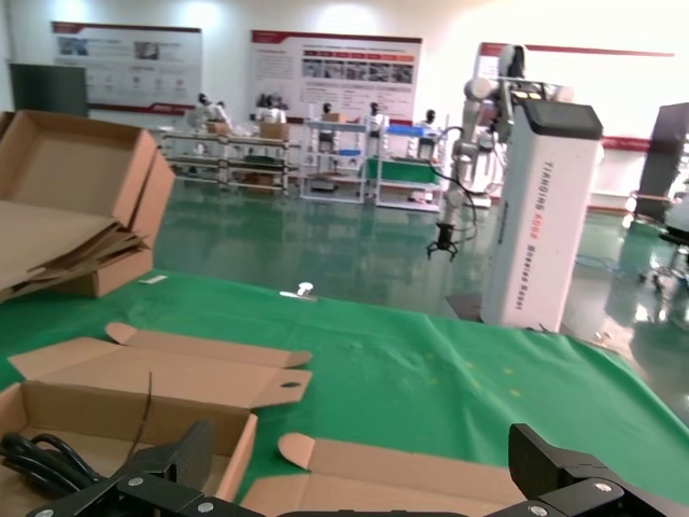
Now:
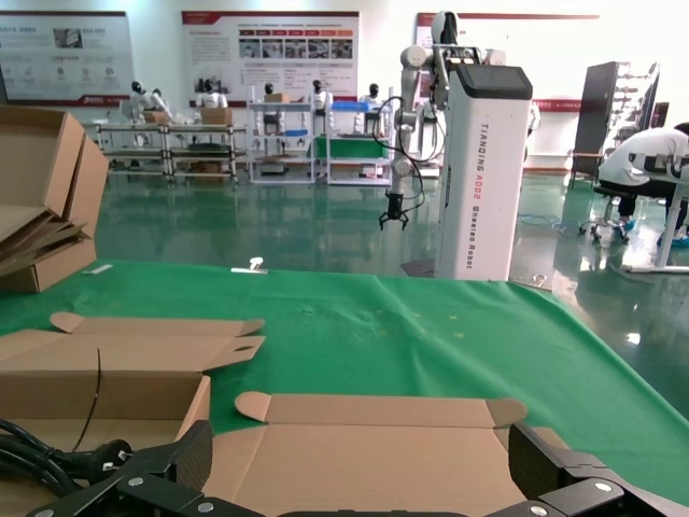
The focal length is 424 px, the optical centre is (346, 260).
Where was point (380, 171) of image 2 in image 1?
[430, 197]
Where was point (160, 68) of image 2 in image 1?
[226, 82]
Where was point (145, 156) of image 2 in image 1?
[203, 164]
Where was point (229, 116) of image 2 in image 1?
[286, 132]
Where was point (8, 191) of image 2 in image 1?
[81, 199]
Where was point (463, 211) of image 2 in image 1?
[517, 250]
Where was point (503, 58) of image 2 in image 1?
[571, 95]
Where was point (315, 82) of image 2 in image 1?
[373, 104]
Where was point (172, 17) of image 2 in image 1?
[243, 36]
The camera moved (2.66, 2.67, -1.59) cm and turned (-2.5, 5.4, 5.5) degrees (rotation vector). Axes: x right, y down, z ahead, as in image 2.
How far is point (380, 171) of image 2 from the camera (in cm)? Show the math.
Match in image 1: (430, 197)
Lens distortion: small
Corrected for the turn = (430, 197) rotated by (2.5, -5.4, -5.5) degrees = (382, 173)
Shift in x = 382 - 380 = 2 px, too small to triangulate
Depth: about 572.0 cm
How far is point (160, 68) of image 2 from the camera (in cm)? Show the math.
Match in image 1: (226, 82)
Lens distortion: small
Corrected for the turn = (226, 82) rotated by (2.5, -5.4, -5.5) degrees = (160, 68)
Shift in x = 160 - 160 = 0 px, too small to triangulate
Depth: about 594.0 cm
